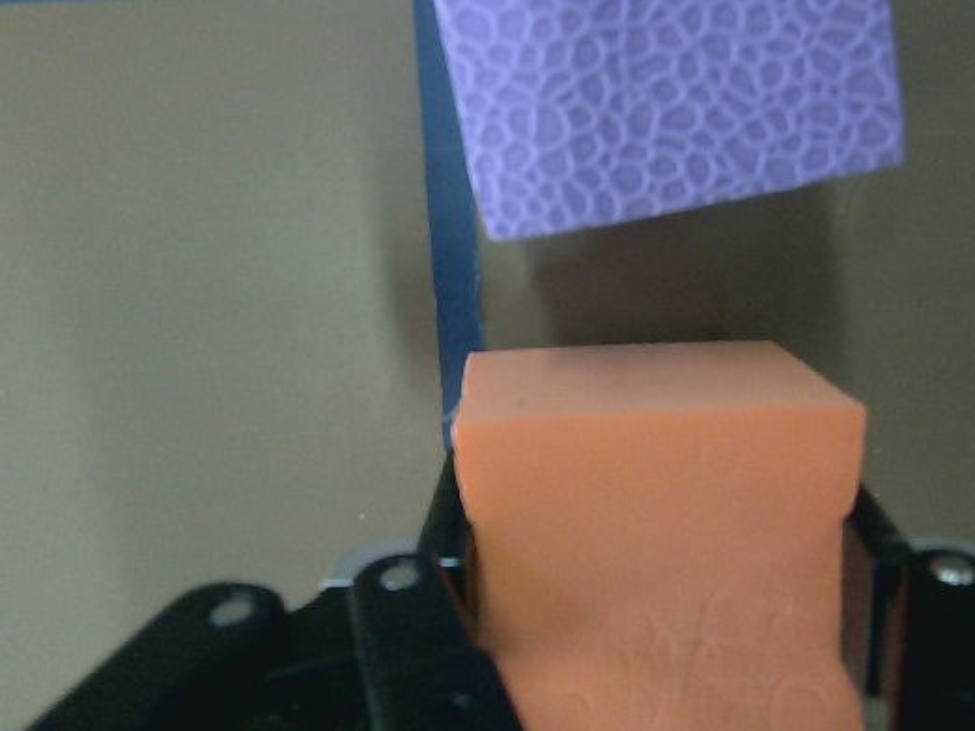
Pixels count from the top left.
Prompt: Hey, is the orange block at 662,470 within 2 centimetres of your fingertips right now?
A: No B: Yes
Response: A

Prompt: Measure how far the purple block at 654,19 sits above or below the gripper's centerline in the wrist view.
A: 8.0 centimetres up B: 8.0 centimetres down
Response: A

